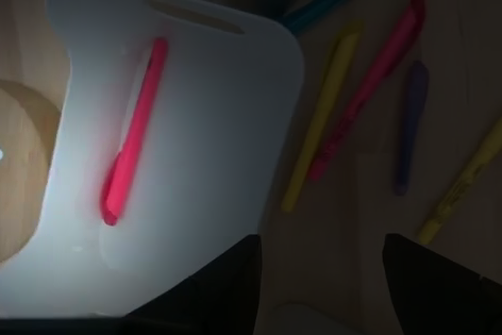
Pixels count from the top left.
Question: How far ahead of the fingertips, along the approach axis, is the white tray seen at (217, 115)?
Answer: 6.2 inches

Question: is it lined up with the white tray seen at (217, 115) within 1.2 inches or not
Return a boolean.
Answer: False

